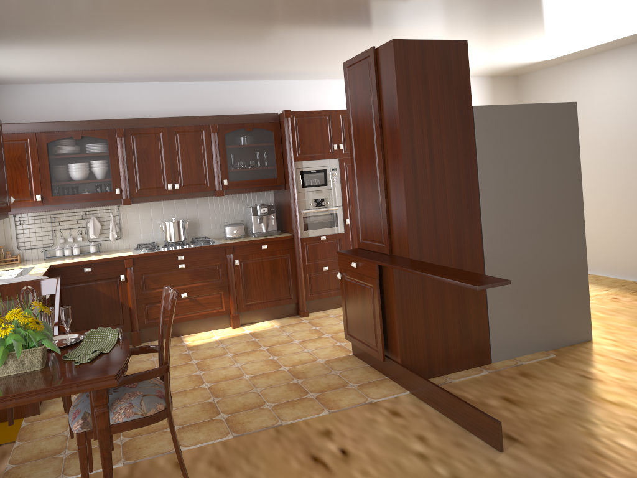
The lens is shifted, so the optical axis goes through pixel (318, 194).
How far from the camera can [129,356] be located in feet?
6.99

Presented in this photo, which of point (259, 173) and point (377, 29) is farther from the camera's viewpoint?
point (259, 173)

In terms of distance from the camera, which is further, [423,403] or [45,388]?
[423,403]

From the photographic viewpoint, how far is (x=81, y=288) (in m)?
4.75

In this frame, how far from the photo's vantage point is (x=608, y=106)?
5925 mm

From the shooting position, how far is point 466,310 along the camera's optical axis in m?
3.66

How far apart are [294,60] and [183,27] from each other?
59.7 inches

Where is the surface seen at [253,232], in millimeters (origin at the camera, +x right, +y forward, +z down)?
(-653, 5523, 376)

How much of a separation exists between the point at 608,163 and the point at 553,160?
100 inches

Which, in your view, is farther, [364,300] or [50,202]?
[50,202]

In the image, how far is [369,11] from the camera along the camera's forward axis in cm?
370

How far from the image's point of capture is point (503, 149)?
3.77 metres

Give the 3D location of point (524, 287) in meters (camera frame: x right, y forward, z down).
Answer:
(1.44, 3.84, 0.64)

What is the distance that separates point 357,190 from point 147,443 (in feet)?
7.08

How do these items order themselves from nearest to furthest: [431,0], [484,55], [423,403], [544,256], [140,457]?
[140,457], [423,403], [431,0], [544,256], [484,55]

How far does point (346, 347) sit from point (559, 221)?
6.11 ft

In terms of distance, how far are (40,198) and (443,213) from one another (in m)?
3.40

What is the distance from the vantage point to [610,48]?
578cm

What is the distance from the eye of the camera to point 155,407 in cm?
214

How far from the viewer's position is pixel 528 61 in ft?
20.1

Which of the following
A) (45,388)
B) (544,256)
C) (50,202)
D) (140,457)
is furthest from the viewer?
(50,202)

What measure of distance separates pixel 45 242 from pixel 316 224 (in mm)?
2572

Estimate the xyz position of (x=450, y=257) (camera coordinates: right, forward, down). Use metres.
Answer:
(0.86, 3.61, 0.41)
